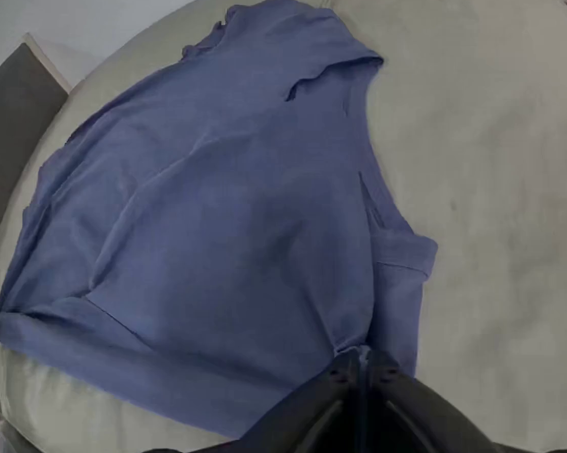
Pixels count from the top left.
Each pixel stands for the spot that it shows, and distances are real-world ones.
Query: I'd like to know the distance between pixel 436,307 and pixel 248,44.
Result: ~366 mm
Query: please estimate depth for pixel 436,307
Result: ~121 mm
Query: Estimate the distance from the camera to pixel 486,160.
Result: ~144 mm
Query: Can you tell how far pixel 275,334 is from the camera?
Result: ~155 mm
